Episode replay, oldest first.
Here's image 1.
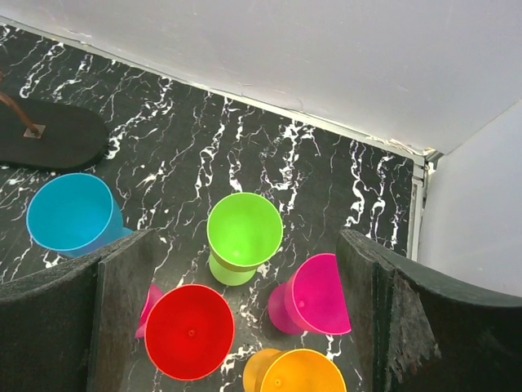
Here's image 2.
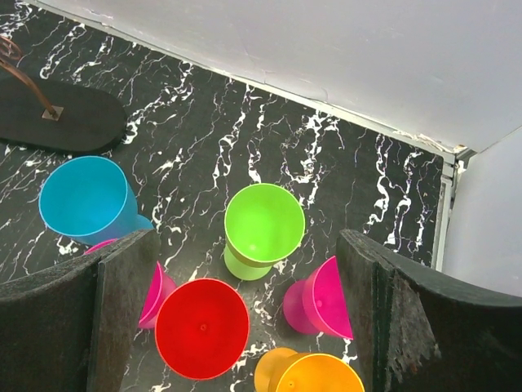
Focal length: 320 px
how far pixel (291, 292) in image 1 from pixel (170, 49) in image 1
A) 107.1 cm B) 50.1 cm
B
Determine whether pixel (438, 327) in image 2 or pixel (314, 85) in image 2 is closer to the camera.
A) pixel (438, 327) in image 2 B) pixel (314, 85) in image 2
A
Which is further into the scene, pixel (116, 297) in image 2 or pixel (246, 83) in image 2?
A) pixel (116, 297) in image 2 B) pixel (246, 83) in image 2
B
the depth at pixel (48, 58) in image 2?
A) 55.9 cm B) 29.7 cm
A
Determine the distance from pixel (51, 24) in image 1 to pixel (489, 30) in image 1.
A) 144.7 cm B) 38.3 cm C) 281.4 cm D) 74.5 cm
D
